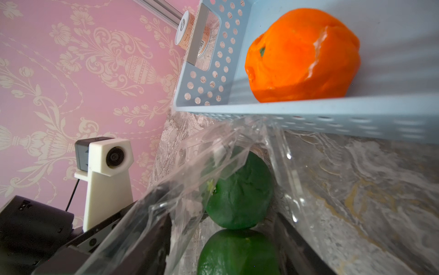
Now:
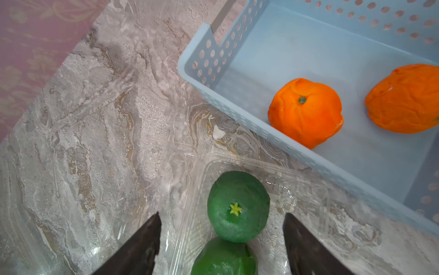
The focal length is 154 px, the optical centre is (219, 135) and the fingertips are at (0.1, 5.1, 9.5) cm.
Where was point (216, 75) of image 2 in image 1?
[220, 94]
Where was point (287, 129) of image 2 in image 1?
[264, 96]
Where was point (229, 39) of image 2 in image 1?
[217, 59]
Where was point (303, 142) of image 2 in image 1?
[283, 99]
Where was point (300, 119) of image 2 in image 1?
[267, 74]
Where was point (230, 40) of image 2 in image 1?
[218, 60]
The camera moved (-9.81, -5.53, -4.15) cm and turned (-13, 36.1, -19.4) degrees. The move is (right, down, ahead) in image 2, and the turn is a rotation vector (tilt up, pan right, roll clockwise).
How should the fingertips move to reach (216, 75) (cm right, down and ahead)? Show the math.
Match in image 1: (220, 94)
Lens distortion: small
Corrected for the turn = (220, 94) rotated by (13, -36.1, 19.4) degrees = (132, 24)
Parallax in x = 132 - 216 = -84 px
Pixels from centre = 132 - 219 = -87 px
Depth = (focal length * move right - pixels from centre * move ahead) / parallax = (154 * (-9.81) - (-87) * (-4.15)) / (-84) = (-1510.74 - 361.05) / (-84) = -1871.79 / (-84) = 22.3 cm
Right of the camera ≈ -0.4 cm
Down from the camera ≈ -8.1 cm
From the fingertips = (right, down, depth) - fingertips = (-0.4, -8.1, 22.3) - (0.1, 5.1, 9.5) = (-0.5, -13.2, 12.8) cm
Would closing now pinch that exact spot? no
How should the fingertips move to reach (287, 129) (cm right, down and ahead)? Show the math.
Match in image 1: (264, 96)
Lens distortion: small
Corrected for the turn = (264, 96) rotated by (13, -36.1, 19.4) degrees = (183, 58)
Parallax in x = 183 - 287 = -104 px
Pixels from centre = 183 - 219 = -36 px
Depth = (focal length * move right - pixels from centre * move ahead) / parallax = (154 * (-9.81) - (-36) * (-4.15)) / (-104) = (-1510.74 - 149.4) / (-104) = -1660.14 / (-104) = 16.0 cm
Right of the camera = (x - centre x) * depth / focal length = (287 - 219) * 16.0 / 154 = 7.1 cm
Down from the camera = (y - centre y) * depth / focal length = (129 - 135) * 16.0 / 154 = -0.6 cm
From the fingertips = (right, down, depth) - fingertips = (7.1, -0.6, 16.0) - (0.1, 5.1, 9.5) = (7.0, -5.7, 6.5) cm
Would closing now pinch that exact spot? no
